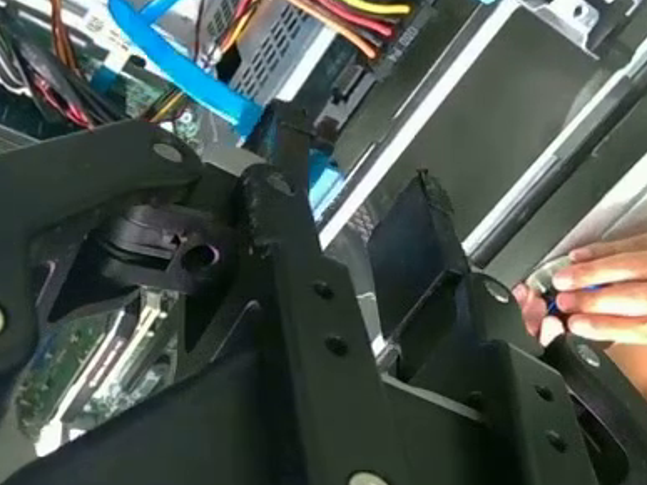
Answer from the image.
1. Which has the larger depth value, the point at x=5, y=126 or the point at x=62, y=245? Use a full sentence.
From the camera's viewpoint, the farther of the point at x=5, y=126 and the point at x=62, y=245 is the point at x=5, y=126.
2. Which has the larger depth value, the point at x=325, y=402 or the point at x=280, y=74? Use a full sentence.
From the camera's viewpoint, the farther of the point at x=325, y=402 and the point at x=280, y=74 is the point at x=280, y=74.
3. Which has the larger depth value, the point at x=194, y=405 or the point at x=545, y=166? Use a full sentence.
From the camera's viewpoint, the farther of the point at x=194, y=405 and the point at x=545, y=166 is the point at x=545, y=166.
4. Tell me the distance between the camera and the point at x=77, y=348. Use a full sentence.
The z-distance from the camera to the point at x=77, y=348 is 13.6 in.
